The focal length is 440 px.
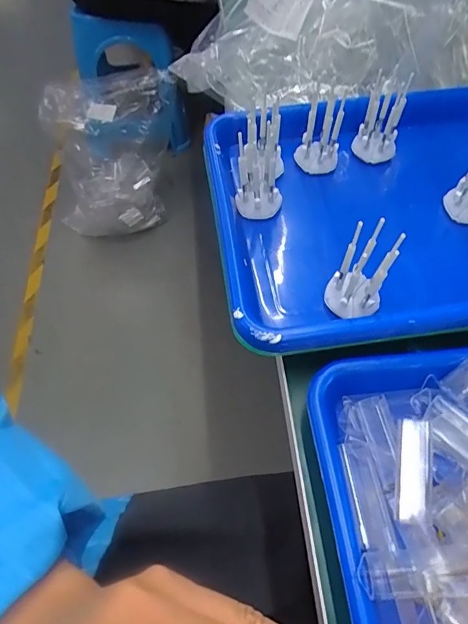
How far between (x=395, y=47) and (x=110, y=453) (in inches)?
51.61

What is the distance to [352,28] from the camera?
1.378ft

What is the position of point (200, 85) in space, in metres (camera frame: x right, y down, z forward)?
(-0.037, -0.254, 0.494)

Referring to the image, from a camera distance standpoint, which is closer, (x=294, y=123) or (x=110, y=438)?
(x=294, y=123)

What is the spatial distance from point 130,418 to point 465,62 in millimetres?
1206

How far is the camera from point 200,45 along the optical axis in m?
0.44

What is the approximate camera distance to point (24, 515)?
22.5cm

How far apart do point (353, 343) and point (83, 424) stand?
1.18m

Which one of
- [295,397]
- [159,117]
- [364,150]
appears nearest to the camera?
[295,397]

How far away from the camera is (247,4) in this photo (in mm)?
410

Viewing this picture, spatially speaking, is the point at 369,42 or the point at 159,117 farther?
the point at 159,117

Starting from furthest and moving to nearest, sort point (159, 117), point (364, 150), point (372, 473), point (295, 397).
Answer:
1. point (159, 117)
2. point (364, 150)
3. point (295, 397)
4. point (372, 473)

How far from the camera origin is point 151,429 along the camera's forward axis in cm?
138.9

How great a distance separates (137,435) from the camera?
1387 mm

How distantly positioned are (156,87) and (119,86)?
108 mm

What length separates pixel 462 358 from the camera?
296 mm

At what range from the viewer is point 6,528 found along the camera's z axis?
8.61 inches

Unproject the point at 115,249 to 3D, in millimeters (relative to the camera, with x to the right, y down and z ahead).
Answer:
(-377, -200, 1398)

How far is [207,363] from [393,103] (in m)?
1.04

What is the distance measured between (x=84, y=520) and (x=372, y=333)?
0.750 feet

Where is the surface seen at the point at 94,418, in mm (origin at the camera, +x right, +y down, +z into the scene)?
(-417, 318, 1316)

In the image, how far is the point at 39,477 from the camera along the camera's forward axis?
25.1 cm

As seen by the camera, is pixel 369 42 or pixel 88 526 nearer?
pixel 88 526
